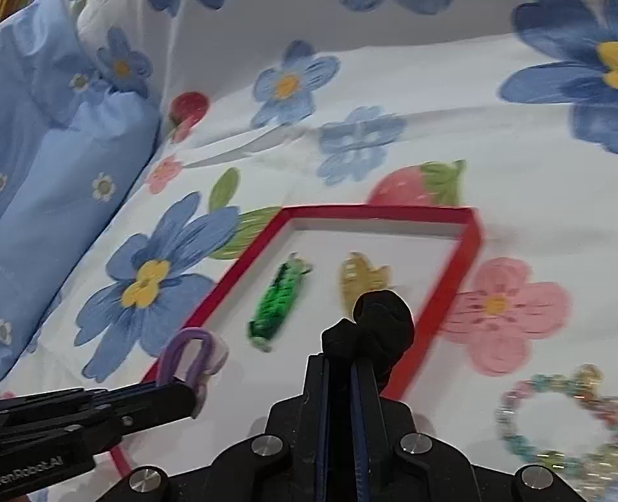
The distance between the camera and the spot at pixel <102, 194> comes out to 64.5 centimetres.
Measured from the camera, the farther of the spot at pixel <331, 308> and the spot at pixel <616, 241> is the spot at pixel <331, 308>.
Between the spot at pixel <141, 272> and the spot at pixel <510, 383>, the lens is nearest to the spot at pixel <510, 383>.
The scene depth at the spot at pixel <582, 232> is 21.3 centimetres.
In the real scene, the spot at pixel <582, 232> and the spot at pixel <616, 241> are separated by 2.5 centimetres, point to point.
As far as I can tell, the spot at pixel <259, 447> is 7.9 centimetres from the camera.
